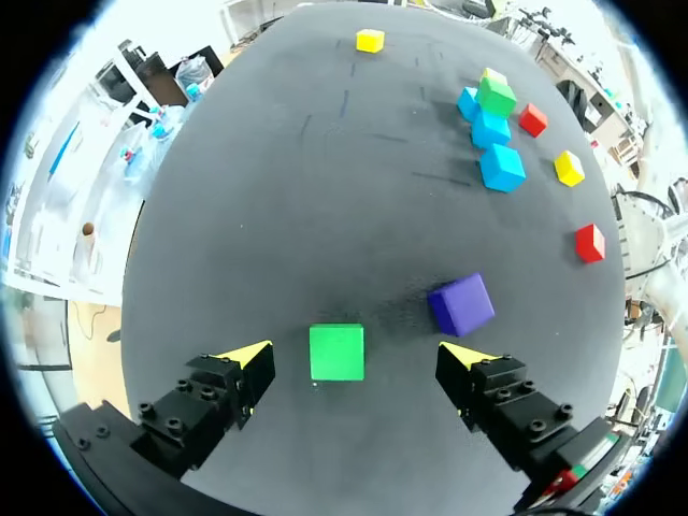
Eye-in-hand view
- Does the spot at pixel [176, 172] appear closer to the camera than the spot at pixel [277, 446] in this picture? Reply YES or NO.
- NO
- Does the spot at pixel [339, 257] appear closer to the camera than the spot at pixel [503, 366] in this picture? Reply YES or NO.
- NO
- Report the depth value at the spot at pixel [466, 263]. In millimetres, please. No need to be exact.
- Approximately 157 mm.
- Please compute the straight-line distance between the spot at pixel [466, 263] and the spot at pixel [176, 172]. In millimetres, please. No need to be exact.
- The distance is about 296 mm.
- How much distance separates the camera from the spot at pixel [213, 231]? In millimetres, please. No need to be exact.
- It's roughly 161 mm from the lens.
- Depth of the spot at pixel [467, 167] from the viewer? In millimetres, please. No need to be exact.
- It's roughly 175 mm from the lens.
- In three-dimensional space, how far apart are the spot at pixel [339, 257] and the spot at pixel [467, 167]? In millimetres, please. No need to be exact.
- ~142 mm
